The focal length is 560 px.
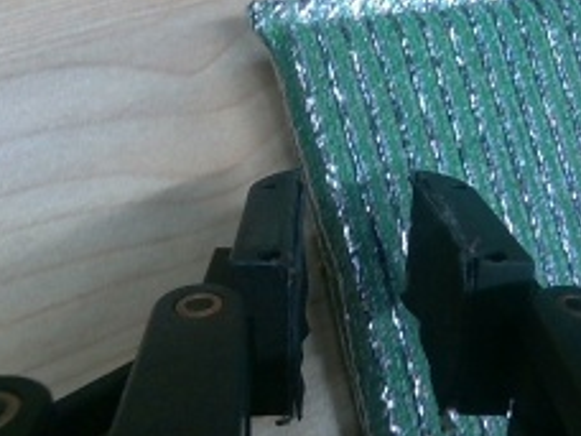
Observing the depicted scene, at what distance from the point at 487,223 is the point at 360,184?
0.032m

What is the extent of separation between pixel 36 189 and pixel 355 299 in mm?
72

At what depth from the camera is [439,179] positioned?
0.096 meters

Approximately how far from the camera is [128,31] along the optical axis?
0.425 feet

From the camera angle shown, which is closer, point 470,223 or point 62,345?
point 470,223

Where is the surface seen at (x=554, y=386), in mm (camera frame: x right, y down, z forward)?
(31, 20, 64)

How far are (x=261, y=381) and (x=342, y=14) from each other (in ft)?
0.264

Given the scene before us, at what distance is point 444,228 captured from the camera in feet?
0.270

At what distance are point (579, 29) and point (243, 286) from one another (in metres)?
0.113

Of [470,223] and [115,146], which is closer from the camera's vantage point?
[470,223]

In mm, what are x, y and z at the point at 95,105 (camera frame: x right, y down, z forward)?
(-44, -25, 126)

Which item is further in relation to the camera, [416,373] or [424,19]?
[424,19]

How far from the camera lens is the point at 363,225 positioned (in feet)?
0.351

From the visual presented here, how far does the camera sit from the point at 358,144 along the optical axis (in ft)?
0.366

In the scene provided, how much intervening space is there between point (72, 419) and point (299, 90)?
0.074 meters

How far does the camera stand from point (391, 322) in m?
0.102

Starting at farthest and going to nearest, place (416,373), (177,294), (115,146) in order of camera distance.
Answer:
(115,146), (416,373), (177,294)

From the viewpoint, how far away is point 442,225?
0.273 ft

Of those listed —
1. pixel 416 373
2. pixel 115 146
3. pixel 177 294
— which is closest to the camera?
pixel 177 294

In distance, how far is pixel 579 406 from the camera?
58mm

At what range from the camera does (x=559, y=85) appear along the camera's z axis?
0.128 m

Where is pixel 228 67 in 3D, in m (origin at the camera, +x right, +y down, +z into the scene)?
(-0.015, -0.036, 0.132)
